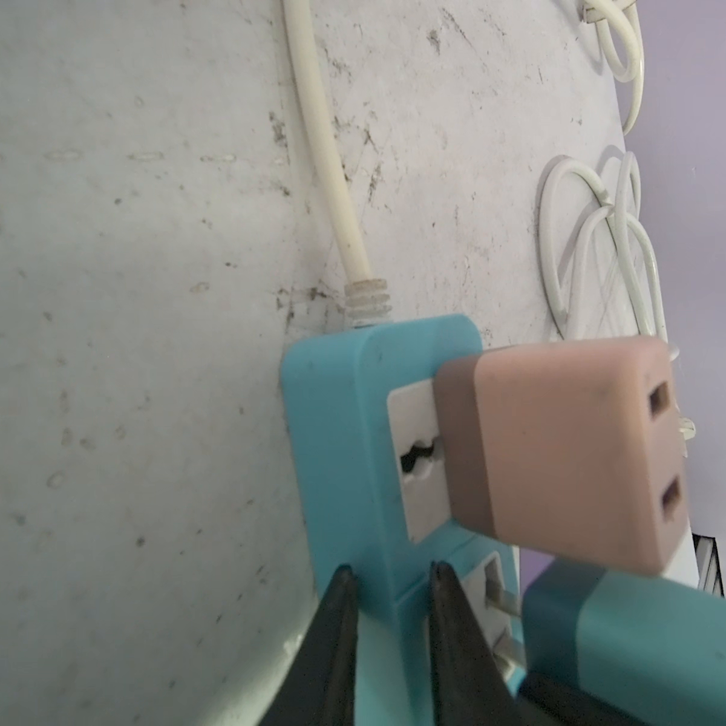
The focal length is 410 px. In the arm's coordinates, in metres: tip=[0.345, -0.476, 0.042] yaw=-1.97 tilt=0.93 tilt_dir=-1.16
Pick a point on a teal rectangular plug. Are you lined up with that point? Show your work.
Teal rectangular plug: pixel (661, 647)
Spot straight below the gripper: (393, 593)
Offset right in the image ≈ 0.025 m
Offset up in the image ≈ -0.003 m
Image right, in the arm's axes = (cos(yaw), sin(yaw)) = (cos(-1.97), sin(-1.97)) = (-0.389, -0.921)
Image up, in the arm's axes = (-sin(yaw), cos(yaw)) = (0.921, -0.389)
Move = offset right · image right + offset up · image up = 0.025 · (-0.389, -0.921) + (-0.003) · (0.921, -0.389) = (-0.012, -0.022) m
Goal = tip + move = (0.345, -0.476) + (-0.012, -0.022) = (0.333, -0.498) m
Length of the move = √((-0.012)² + (-0.022)²) = 0.025 m
Lined up (within 0.02 m)? 0.025 ≥ 0.02, so no
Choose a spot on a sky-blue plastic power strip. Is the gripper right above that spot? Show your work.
Sky-blue plastic power strip: pixel (327, 440)
Spot straight below the gripper: (393, 593)
Offset right in the image ≈ -0.013 m
Offset up in the image ≈ 0.033 m
Image right, in the arm's axes = (cos(yaw), sin(yaw)) = (cos(-1.97), sin(-1.97)) = (-0.389, -0.921)
Image up, in the arm's axes = (-sin(yaw), cos(yaw)) = (0.921, -0.389)
Move = offset right · image right + offset up · image up = -0.013 · (-0.389, -0.921) + 0.033 · (0.921, -0.389) = (0.035, -0.001) m
Goal = tip + move = (0.345, -0.476) + (0.035, -0.001) = (0.380, -0.477) m
Length of the move = √(0.035² + (-0.001)²) = 0.035 m
Lined up (within 0.02 m)? 0.035 ≥ 0.02, so no
